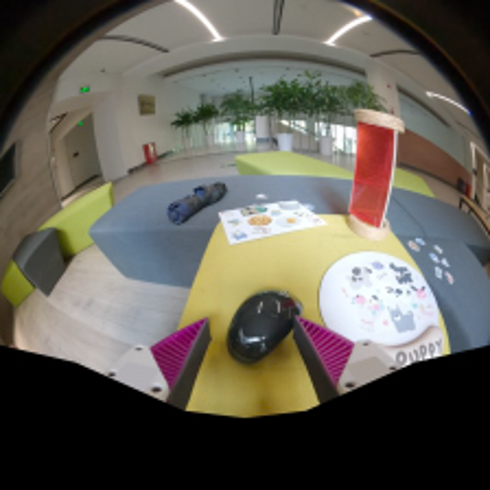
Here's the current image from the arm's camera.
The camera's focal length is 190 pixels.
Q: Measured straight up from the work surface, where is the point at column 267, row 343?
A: 1.3 inches.
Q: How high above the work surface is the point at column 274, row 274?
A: 0.0 inches.
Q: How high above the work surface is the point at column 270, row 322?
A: 1.6 inches.
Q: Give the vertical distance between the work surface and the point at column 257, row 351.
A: 1.2 inches.
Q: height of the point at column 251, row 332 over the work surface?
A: 1.6 inches.
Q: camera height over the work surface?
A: 8.1 inches.
